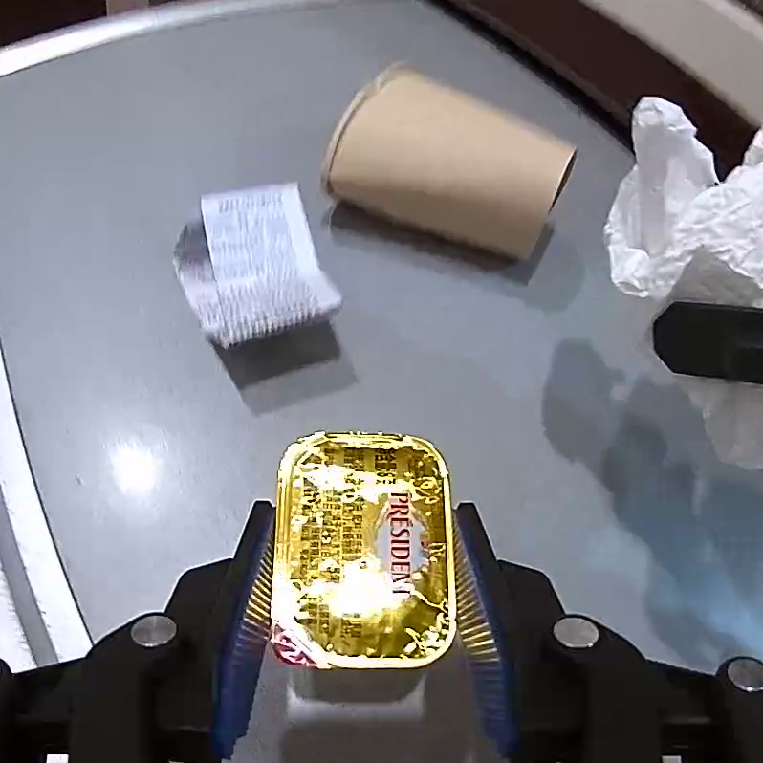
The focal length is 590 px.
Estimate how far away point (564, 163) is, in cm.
20.3
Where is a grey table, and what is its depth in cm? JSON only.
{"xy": [100, 296], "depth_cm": 20.4}
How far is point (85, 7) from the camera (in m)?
0.987
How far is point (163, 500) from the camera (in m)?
0.167
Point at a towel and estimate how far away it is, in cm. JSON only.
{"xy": [722, 239], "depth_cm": 11.6}
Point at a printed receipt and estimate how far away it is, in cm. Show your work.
Location: (258, 258)
Edges: (183, 289), (312, 238)
Span in the image = √((312 − 183)² + (289 − 238)²) = 139 px
Actual span ≈ 5.2 cm
Distance = focal length × actual span ÷ span in the image = 590 × 5.2 ÷ 139 = 22.1 cm
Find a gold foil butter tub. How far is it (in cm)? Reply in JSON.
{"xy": [365, 550], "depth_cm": 10.9}
